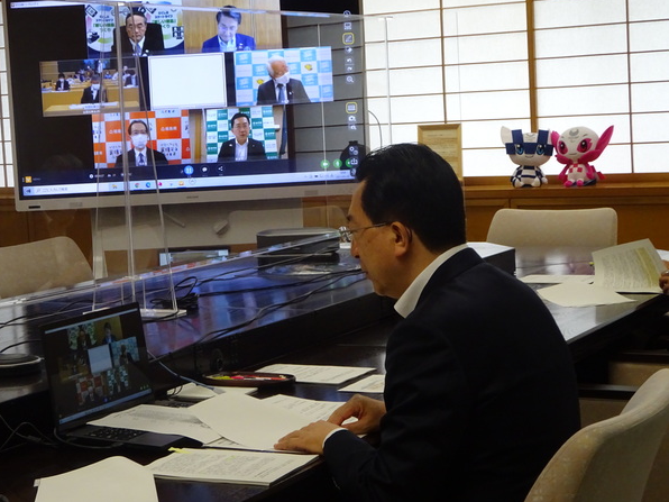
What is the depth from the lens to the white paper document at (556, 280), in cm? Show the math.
Edges: (519, 279), (593, 279)
True size across the view ≈ 25.5 cm
Size in the image = 593 - 519 = 74 px
Focal length ≈ 950 px
Depth = focal length * true size / size in the image = 950 * 25.5 / 74 = 327.4 cm
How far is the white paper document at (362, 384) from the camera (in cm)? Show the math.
Edges: (338, 390), (383, 391)
True size across the view ≈ 9.7 cm
Size in the image = sqrt((383 - 338)^2 + (391 - 390)^2) = 45 px
Depth = focal length * true size / size in the image = 950 * 9.7 / 45 = 204.8 cm
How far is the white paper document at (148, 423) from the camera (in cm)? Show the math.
Edges: (99, 418), (220, 438)
True size across the view ≈ 23.2 cm
Size in the image = sqrt((220 - 99)^2 + (438 - 418)^2) = 123 px
Depth = focal length * true size / size in the image = 950 * 23.2 / 123 = 179.2 cm
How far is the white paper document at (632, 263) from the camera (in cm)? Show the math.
Edges: (593, 266), (664, 266)
True size across the view ≈ 23.3 cm
Size in the image = 664 - 593 = 71 px
Depth = focal length * true size / size in the image = 950 * 23.3 / 71 = 311.8 cm
